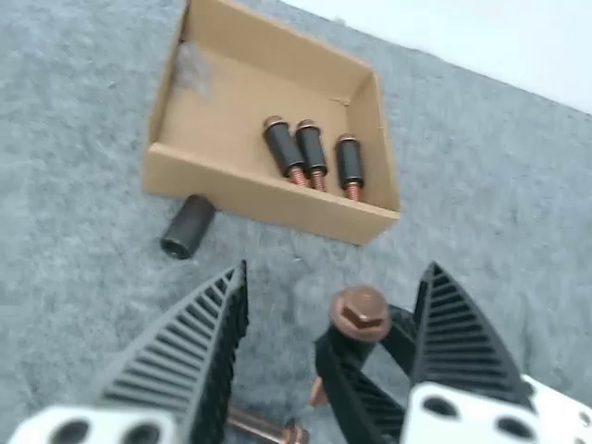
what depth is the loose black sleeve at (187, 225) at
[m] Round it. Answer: approx. 0.23 metres
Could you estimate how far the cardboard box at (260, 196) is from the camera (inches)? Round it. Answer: approx. 10 inches
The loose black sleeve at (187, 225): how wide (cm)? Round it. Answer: approx. 2 centimetres
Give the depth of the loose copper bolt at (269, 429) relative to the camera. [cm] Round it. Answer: approx. 19 centimetres
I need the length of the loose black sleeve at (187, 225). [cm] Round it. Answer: approx. 4 centimetres
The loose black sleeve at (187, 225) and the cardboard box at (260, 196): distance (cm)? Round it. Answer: approx. 5 centimetres
